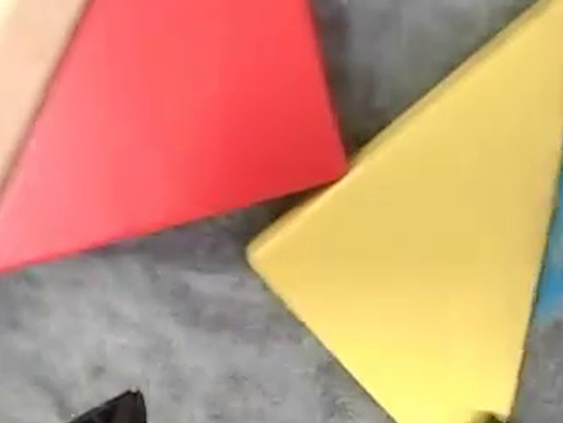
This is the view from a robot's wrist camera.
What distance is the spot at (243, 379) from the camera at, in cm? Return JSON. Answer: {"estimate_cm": 15.2}
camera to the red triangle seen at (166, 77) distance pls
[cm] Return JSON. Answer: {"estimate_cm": 13.1}
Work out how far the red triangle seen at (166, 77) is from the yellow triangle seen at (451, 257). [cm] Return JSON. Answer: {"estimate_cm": 5.7}
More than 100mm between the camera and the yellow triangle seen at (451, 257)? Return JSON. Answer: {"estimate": true}
